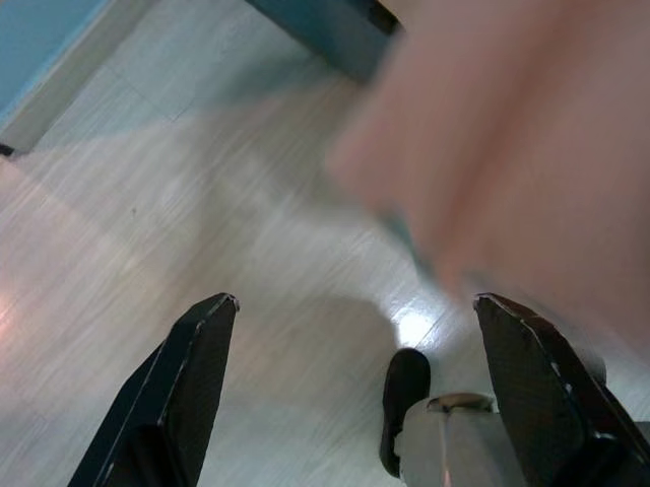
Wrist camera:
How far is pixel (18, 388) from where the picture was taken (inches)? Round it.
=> About 24 in from the camera.
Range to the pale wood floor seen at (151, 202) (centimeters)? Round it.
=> Estimated at 65 cm.
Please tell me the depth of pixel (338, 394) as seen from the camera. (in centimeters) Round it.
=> 62 cm, roughly.
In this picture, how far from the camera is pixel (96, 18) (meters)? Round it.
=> I'd say 0.60 m.
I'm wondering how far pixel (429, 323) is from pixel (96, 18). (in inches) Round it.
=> Somewhere around 26 in.
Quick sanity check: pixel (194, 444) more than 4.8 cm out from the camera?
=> yes
